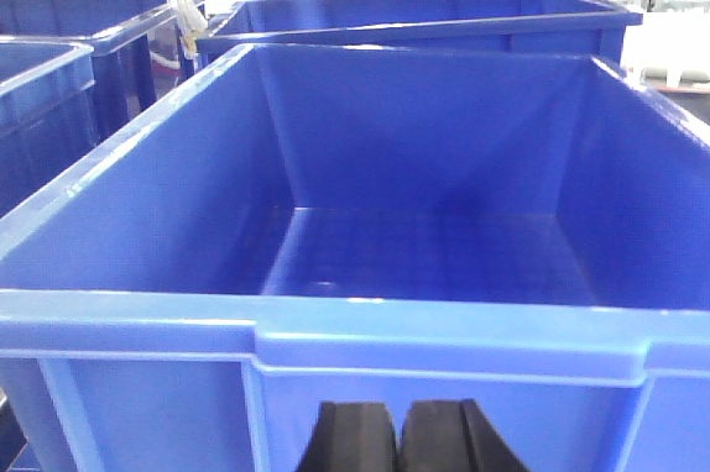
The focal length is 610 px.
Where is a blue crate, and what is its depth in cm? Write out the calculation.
Location: (499, 25)
Edge pixels: (205, 32), (623, 29)
Size in pixels = √((623 − 205)² + (32 − 29)²) = 418 px
Physical size ≈ 44.3 cm
Depth = focal length × physical size / size in pixels = 610 × 44.3 / 418 = 64.6 cm
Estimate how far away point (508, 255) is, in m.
0.582
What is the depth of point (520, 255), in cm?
58.3
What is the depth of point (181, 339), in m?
0.196
